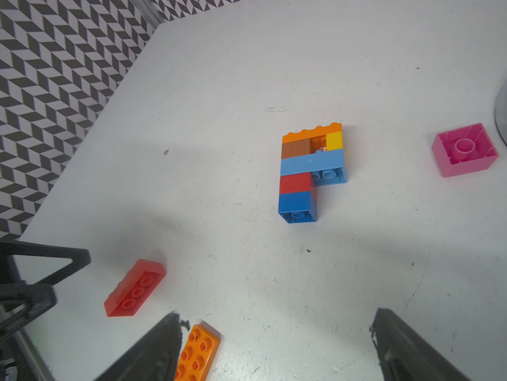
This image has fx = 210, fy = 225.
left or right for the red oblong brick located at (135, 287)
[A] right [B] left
[B] left
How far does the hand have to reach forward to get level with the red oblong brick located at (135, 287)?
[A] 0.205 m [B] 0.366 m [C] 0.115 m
[C] 0.115 m
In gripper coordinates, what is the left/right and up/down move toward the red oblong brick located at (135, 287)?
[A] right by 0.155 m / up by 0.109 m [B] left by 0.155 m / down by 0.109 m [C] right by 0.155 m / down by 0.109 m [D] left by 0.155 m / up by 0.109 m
[B] left by 0.155 m / down by 0.109 m
